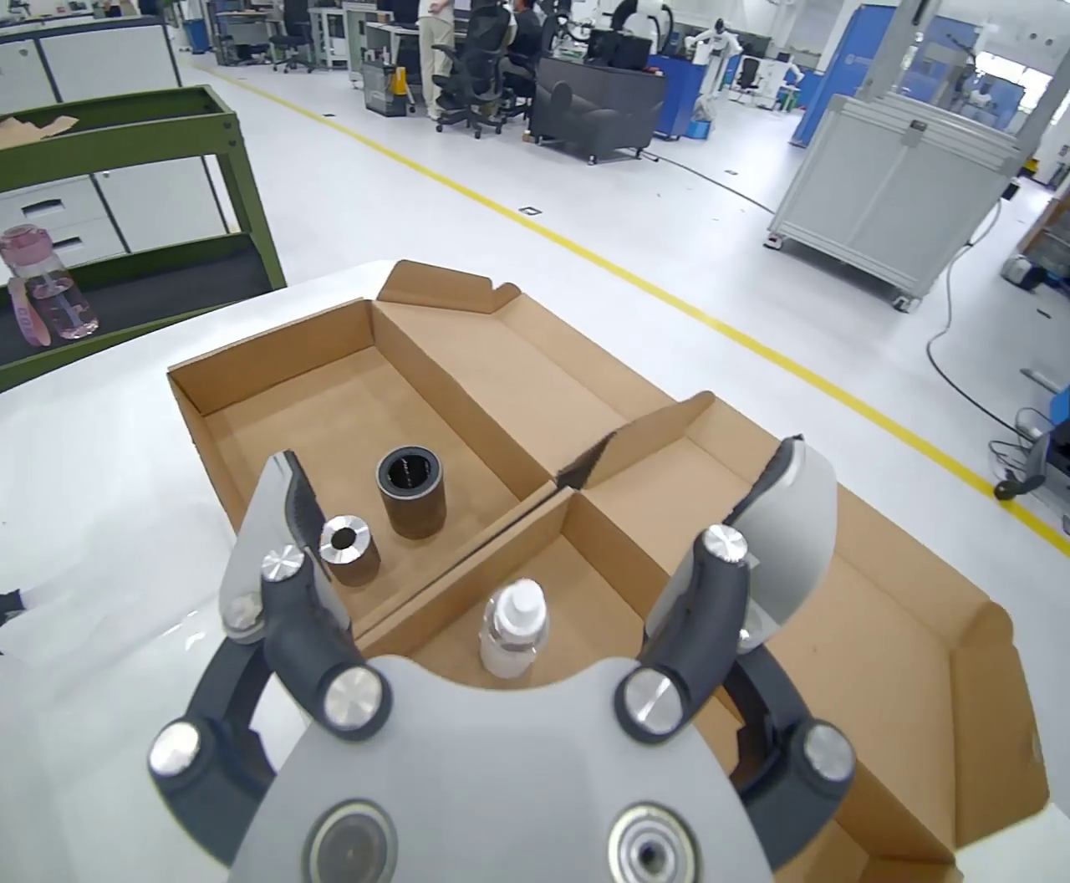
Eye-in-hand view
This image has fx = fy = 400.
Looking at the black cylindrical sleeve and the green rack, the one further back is the green rack.
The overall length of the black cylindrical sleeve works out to 8.1 centimeters.
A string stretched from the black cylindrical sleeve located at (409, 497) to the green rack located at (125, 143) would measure 70.1 centimeters.
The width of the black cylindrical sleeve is 4.7 centimeters.
